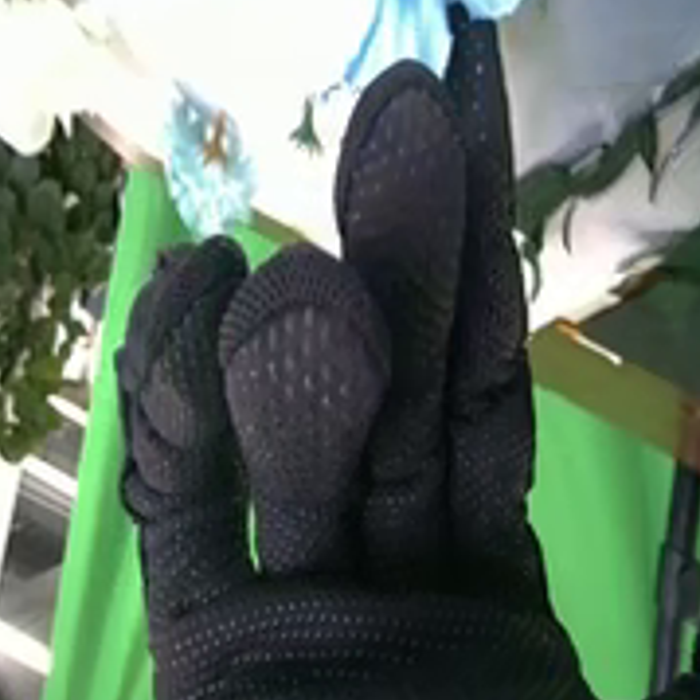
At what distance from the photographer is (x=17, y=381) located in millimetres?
2535

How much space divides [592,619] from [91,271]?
9.051 feet

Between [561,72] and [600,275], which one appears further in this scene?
[600,275]

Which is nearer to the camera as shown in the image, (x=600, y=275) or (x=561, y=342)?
(x=600, y=275)

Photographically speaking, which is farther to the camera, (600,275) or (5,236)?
(5,236)

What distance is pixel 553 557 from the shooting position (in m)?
1.072

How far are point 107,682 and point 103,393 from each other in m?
0.436

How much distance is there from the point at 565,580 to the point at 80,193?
8.861 ft

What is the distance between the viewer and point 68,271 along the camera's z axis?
2.600 m

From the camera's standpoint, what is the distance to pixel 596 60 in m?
0.101

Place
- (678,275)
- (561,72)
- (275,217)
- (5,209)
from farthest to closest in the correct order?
1. (5,209)
2. (275,217)
3. (678,275)
4. (561,72)

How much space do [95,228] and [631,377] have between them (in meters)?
2.962

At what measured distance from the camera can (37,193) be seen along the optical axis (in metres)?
2.376

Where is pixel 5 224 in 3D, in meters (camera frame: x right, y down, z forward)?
(-1.837, -0.377, 2.389)

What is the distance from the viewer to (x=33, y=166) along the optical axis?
2.412 meters

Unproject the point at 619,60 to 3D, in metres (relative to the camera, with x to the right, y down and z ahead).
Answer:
(0.062, -0.038, 0.098)

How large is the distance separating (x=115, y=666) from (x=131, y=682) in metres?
0.052

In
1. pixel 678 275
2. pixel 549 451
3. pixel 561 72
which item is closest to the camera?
pixel 561 72

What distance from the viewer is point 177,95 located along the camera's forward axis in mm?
206

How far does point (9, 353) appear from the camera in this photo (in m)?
2.516

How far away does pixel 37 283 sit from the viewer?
8.363ft

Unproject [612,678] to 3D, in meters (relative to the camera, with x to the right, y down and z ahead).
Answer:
(0.653, 0.460, 1.081)

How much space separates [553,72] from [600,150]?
2.3 cm
